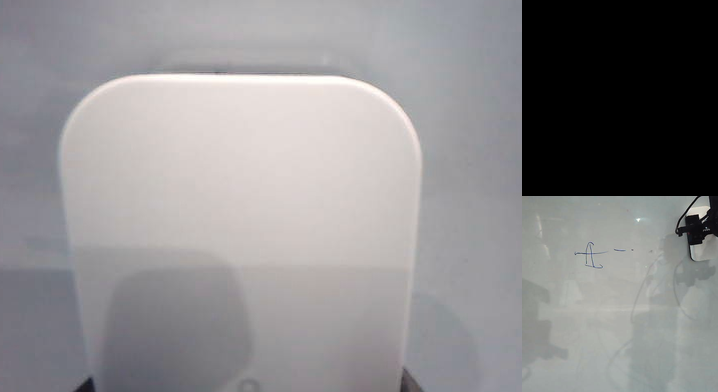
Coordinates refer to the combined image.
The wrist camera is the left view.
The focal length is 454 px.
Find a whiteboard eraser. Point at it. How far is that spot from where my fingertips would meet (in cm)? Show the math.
Where the fingertips would meet: at (255, 384), depth ~ 9.6 cm
Whiteboard eraser: at (243, 259), depth ~ 8.3 cm
Forward = object depth - fingertip depth = 8.3 - 9.6 = -1.3 cm
Right of the fingertips ~ -0.1 cm
Down from the fingertips ~ -2.8 cm
Total distance = sqrt(forward**2 + right**2 + down**2) = sqrt((-1.3)**2 + (-0.1)**2 + (-2.8)**2) = 3.1 cm
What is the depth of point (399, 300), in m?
0.087
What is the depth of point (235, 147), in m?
0.078
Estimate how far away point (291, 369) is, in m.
0.090
